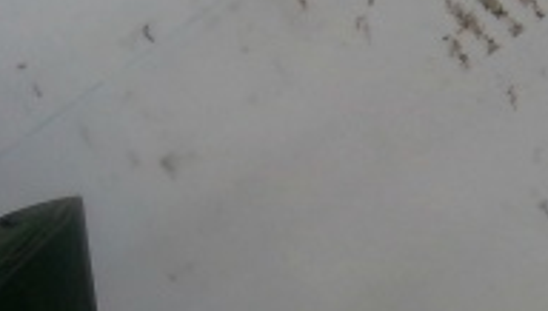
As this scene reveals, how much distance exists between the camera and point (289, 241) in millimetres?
235

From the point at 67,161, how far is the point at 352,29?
120 millimetres

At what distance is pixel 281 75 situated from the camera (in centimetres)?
23.8

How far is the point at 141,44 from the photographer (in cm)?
24.1

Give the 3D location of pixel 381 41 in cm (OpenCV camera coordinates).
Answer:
(4.1, -4.3, 23.6)

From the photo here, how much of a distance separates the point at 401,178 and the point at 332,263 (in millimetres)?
42

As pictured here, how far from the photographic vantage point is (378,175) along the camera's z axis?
0.767 ft

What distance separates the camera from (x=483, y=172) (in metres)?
0.231

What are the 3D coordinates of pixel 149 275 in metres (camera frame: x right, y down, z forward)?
(-0.047, 0.046, 0.237)

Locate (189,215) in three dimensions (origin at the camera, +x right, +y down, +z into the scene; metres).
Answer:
(-0.032, 0.023, 0.237)

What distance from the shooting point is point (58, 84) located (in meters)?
0.242

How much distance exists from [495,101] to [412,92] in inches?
1.25

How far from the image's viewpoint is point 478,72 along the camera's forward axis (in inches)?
9.18

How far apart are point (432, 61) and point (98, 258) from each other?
0.148 m

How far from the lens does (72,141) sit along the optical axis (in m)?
0.241

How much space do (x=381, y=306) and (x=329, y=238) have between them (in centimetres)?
3.3

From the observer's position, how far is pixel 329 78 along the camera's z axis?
0.236 metres
